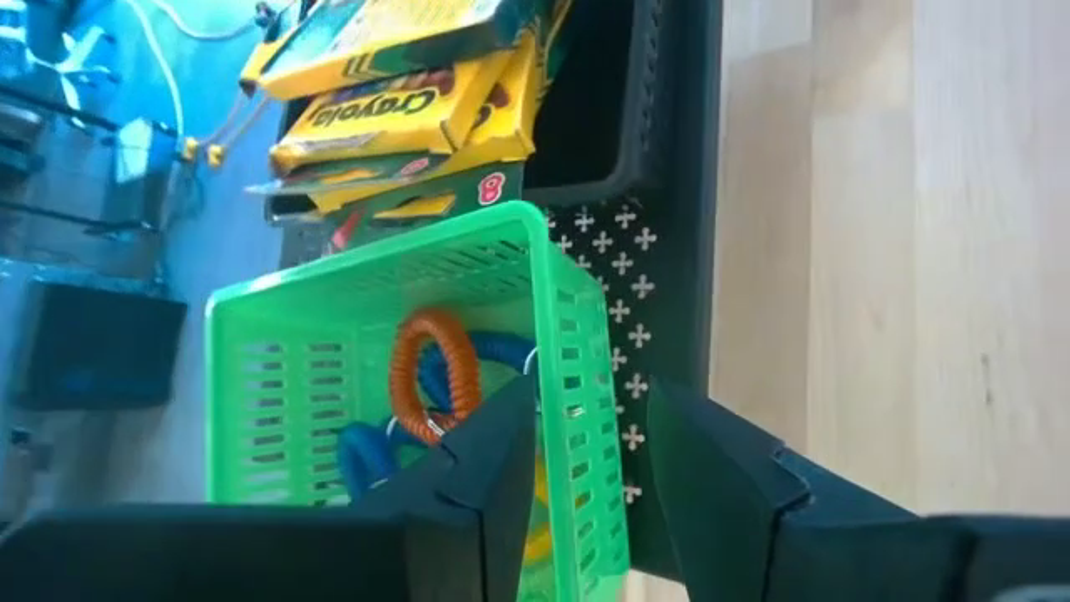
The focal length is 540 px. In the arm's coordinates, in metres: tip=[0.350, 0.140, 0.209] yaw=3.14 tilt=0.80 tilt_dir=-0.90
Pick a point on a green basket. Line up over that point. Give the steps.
Green basket: at (270, 362)
Spot straight below the gripper: (785, 425)
Error right in the picture ≈ -0.135 m
Error up in the picture ≈ 0.020 m
Picture right, in the arm's axes = (cos(yaw), sin(yaw)) = (cos(3.14), sin(3.14)) = (-1.000, 0.002)
Picture up, in the arm's axes = (-sin(yaw), cos(yaw)) = (-0.002, -1.000)
Move = error right × picture right + error up × picture up = -0.135 × (-1.000, 0.002) + 0.020 × (-0.002, -1.000) = (0.135, -0.020) m
New position = tip + move = (0.350, 0.140) + (0.135, -0.020) = (0.485, 0.120) m
Length of the move = √(0.135² + (-0.020)²) = 0.136 m
Already lined up (within 0.02 m)? 0.136 ≥ 0.02, so no
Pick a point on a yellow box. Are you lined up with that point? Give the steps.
Yellow box: at (407, 114)
Spot straight below the gripper: (785, 425)
Error right in the picture ≈ -0.048 m
Error up in the picture ≈ 0.077 m
Picture right, in the arm's axes = (cos(yaw), sin(yaw)) = (cos(3.14), sin(3.14)) = (-1.000, 0.002)
Picture up, in the arm's axes = (-sin(yaw), cos(yaw)) = (-0.002, -1.000)
Move = error right × picture right + error up × picture up = -0.048 × (-1.000, 0.002) + 0.077 × (-0.002, -1.000) = (0.048, -0.077) m
New position = tip + move = (0.350, 0.140) + (0.048, -0.077) = (0.398, 0.063) m
Length of the move = √(0.048² + (-0.077)²) = 0.091 m
Lined up (within 0.02 m)? 0.091 ≥ 0.02, so no
